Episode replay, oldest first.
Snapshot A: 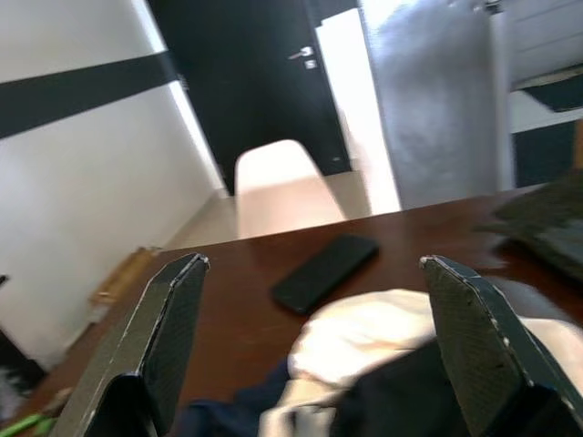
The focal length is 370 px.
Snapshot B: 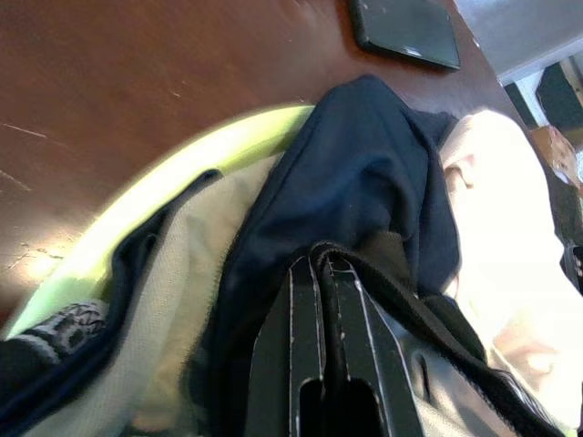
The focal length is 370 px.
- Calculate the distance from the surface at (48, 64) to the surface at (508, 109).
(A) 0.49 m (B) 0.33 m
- (A)
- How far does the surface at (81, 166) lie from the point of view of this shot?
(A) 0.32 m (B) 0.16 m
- (B)
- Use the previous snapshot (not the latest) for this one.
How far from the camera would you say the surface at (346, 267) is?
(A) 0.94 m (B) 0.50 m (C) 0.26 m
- (B)
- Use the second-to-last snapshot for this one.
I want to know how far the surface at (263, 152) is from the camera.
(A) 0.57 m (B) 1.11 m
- (B)
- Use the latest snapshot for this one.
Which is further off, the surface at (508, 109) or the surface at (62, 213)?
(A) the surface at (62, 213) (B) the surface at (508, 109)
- (B)
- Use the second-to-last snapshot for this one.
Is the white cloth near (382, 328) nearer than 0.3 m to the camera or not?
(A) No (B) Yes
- (B)
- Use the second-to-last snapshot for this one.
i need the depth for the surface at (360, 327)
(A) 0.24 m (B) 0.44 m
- (A)
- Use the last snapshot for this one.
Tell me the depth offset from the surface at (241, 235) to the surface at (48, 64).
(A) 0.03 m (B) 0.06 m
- (B)
